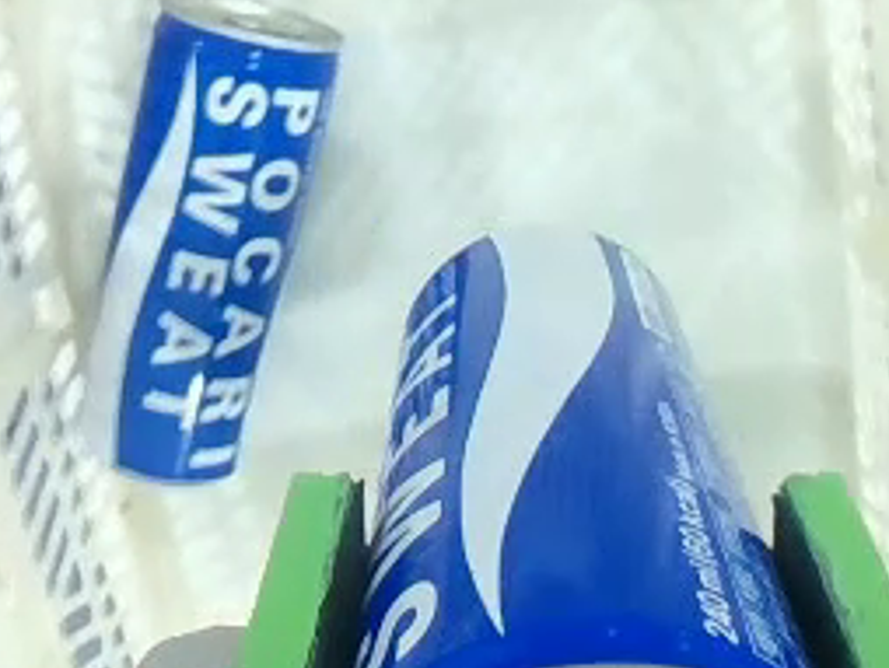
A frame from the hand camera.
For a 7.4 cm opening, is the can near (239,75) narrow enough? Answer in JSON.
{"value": true}
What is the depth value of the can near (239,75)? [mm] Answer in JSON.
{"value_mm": 316}
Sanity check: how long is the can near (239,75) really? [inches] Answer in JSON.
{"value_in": 5}
